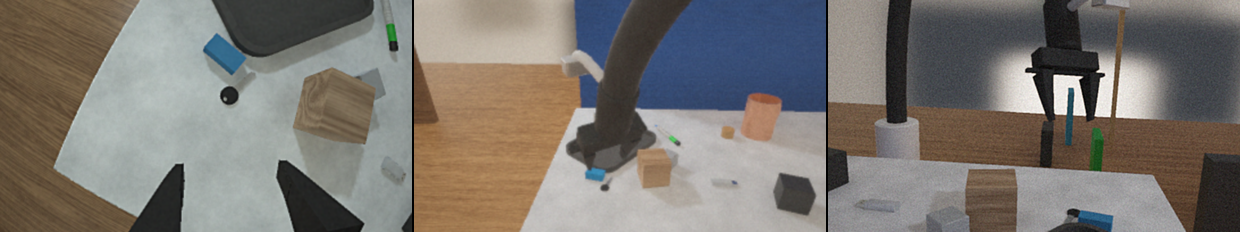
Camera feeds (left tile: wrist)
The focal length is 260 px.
Operator: Please estimate how far the block at pixel (224, 54) lies ahead of the gripper tips along its pointing axis.
Robot: 4.9 inches or so.
Operator: Please estimate how far the marker at pixel (387, 16) lies ahead of the gripper tips along its pointing axis.
Robot: 7.1 inches or so.
Operator: Please estimate how far the plug at pixel (393, 168) lies ahead of the gripper tips along its pointing axis.
Robot: 3.5 inches or so.
